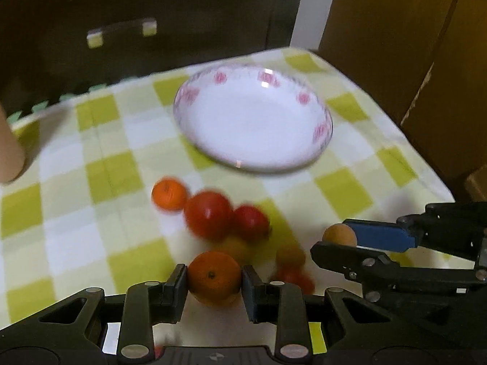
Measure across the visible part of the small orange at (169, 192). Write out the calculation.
True span ≈ 2.9 cm
Edge pixels: (164, 209), (175, 178)
Apparent span = √((175 - 164)² + (209 - 178)²) = 33 px
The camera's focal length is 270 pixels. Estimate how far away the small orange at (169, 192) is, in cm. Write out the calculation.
Distance = focal length · true span / apparent span = 270 · 2.9 / 33 = 23.7 cm
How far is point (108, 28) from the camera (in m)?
0.265
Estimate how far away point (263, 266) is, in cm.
22.9
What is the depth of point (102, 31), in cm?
26.2
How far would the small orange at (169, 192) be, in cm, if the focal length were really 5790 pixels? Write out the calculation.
Distance = focal length · true span / apparent span = 5790 · 2.9 / 33 = 508.8 cm
